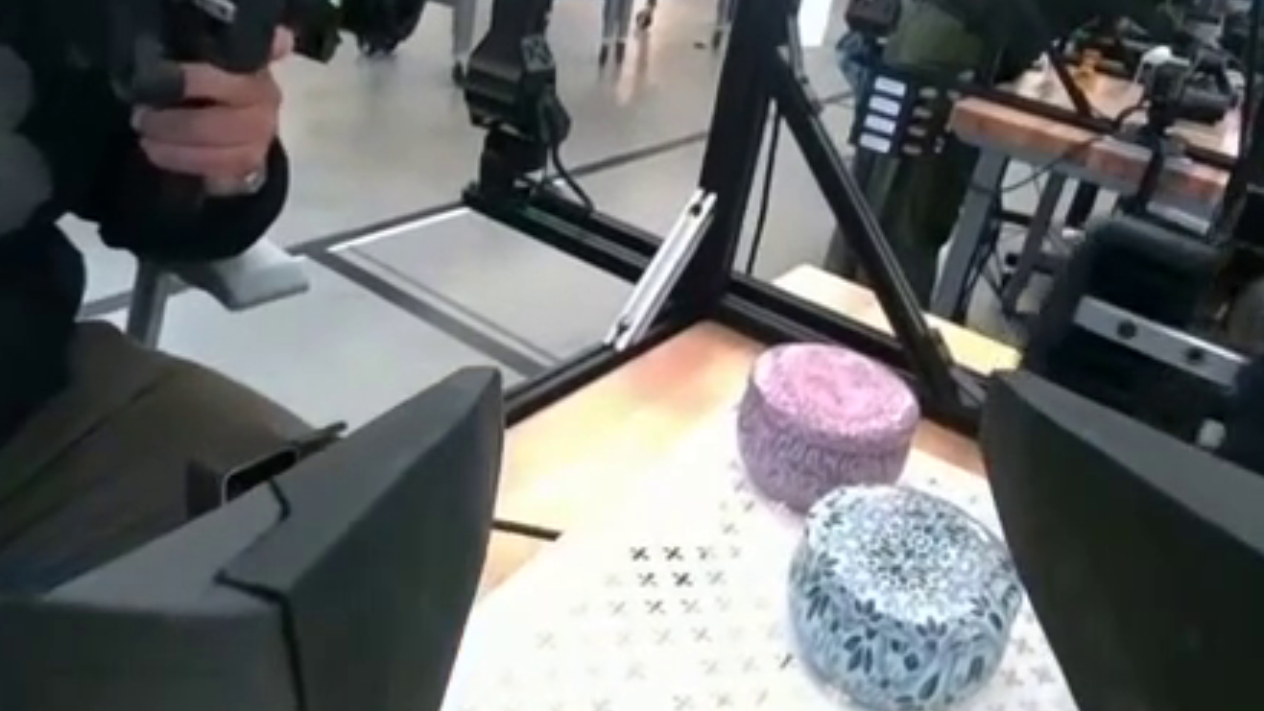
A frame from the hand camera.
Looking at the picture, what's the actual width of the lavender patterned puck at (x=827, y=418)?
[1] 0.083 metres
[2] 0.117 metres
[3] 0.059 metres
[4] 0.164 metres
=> 3
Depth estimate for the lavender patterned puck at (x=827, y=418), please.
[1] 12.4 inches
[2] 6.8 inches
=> 1
